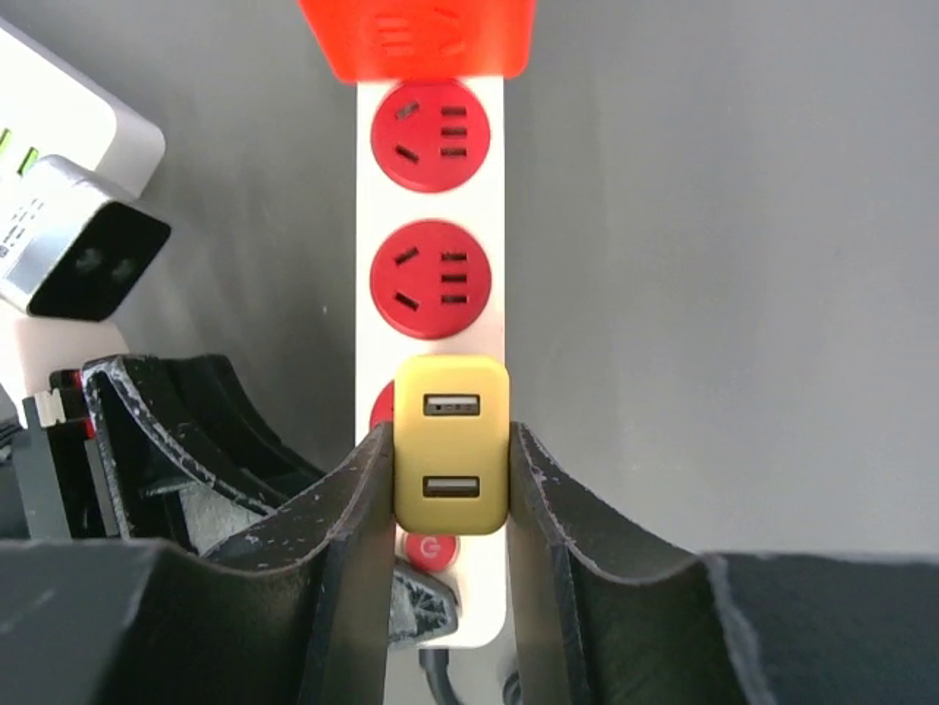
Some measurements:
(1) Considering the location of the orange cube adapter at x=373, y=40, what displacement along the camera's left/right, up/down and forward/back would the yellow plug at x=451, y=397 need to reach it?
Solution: 0.8 inches to the left, 3.5 inches up, 0.6 inches forward.
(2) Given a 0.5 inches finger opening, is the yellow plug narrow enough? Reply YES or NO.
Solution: NO.
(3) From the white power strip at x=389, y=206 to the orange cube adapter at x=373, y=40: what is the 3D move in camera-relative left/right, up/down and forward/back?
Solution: 0.0 inches to the left, 1.4 inches up, 0.9 inches back.
